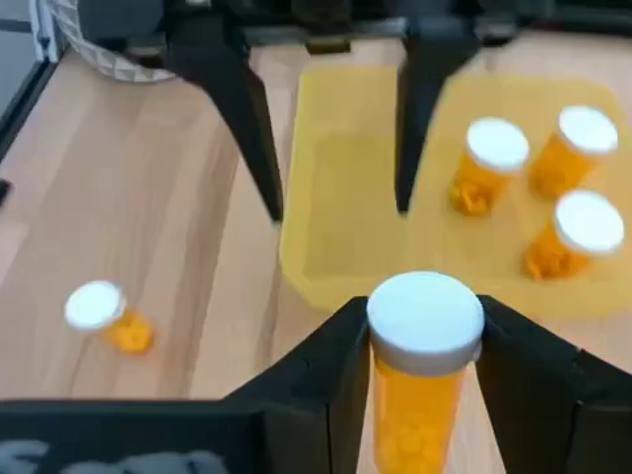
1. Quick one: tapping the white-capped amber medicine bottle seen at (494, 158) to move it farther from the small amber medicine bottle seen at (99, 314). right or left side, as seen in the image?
Left
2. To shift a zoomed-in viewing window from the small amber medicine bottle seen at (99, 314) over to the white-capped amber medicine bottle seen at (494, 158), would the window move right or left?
Right
